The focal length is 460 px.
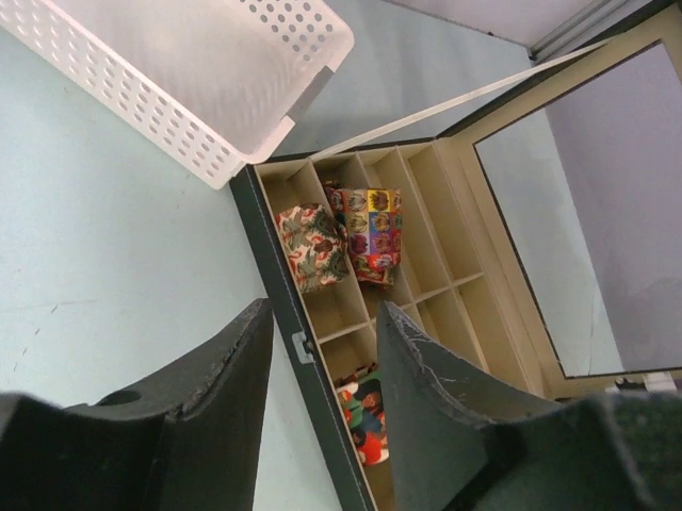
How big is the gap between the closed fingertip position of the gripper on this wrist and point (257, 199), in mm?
268

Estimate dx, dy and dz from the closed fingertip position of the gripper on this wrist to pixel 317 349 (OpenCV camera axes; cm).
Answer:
(-1.3, 6.2, 23.7)

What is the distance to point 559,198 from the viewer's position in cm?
74.0

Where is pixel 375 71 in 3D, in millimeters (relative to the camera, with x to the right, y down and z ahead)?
(44, -237, 593)

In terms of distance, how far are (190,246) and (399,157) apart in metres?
0.242

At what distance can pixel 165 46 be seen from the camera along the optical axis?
0.439 m

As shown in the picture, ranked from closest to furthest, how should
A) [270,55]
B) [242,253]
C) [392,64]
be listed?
[242,253]
[270,55]
[392,64]

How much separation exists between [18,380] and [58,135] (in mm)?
194

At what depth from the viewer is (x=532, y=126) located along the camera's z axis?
2.492 feet

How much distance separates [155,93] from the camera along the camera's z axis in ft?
1.123

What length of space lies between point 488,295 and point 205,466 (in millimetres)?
492

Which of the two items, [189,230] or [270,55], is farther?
[270,55]

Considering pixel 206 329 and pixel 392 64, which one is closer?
pixel 206 329

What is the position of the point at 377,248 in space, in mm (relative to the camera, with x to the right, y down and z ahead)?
(33, -6, 413)

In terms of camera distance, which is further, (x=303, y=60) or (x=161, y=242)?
(x=303, y=60)

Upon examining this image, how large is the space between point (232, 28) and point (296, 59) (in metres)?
0.075

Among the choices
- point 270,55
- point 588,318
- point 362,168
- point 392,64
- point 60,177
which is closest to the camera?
point 60,177

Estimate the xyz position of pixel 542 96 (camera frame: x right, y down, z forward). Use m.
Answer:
(0.204, -0.161, 0.467)

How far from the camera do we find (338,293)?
0.441 meters

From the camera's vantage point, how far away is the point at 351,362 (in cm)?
43.0

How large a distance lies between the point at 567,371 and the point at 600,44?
0.417 m

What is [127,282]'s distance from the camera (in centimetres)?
36.3

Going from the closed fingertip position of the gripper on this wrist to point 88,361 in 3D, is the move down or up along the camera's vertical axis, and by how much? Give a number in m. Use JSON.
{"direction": "down", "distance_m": 0.061}

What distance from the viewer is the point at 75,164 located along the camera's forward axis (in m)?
0.366

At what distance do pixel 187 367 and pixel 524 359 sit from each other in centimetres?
49.6

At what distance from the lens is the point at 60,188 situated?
1.164ft

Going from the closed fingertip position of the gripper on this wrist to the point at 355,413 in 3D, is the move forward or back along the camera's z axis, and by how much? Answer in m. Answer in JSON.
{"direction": "forward", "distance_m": 0.234}
